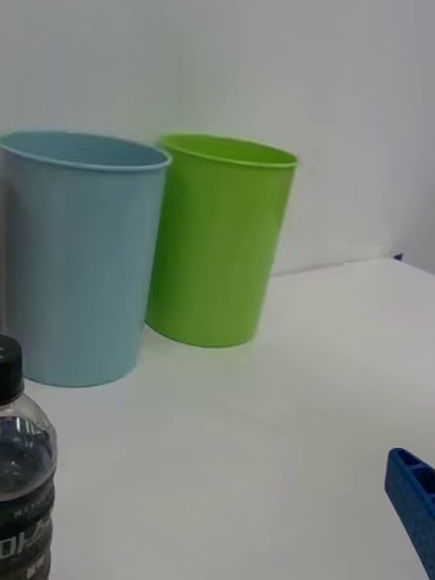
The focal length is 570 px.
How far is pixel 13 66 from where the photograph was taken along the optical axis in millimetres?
535

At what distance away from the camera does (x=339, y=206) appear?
957 millimetres

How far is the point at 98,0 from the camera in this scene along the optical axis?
56.0 centimetres

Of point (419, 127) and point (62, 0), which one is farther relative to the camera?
point (419, 127)

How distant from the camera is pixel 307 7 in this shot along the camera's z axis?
2.398 ft

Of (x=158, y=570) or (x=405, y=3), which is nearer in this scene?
(x=158, y=570)

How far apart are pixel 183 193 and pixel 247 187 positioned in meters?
0.07

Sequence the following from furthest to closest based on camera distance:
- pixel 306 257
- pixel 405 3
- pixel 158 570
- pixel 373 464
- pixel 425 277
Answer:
pixel 425 277
pixel 306 257
pixel 405 3
pixel 373 464
pixel 158 570

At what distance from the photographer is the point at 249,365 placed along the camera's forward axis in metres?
0.65

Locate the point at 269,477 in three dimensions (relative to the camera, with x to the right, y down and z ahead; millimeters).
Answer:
(44, 159, 476)

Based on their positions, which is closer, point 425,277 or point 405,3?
point 405,3

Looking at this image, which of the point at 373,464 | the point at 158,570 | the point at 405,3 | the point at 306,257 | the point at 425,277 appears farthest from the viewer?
the point at 425,277

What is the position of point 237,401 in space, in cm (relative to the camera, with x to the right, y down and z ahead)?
(2.0, 11.5, 58.0)

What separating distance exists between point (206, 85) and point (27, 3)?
231 mm

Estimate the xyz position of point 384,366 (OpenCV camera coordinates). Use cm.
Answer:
(20.4, 9.5, 70.5)

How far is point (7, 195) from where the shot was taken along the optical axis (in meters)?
0.49

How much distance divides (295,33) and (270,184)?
0.833 ft

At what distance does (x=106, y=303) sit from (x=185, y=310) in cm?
14.7

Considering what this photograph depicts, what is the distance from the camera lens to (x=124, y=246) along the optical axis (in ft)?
1.67

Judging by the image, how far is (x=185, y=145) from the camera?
692mm

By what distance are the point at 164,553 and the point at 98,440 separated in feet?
0.44

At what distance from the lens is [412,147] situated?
101.4cm

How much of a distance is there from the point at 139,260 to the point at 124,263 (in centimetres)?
1.9
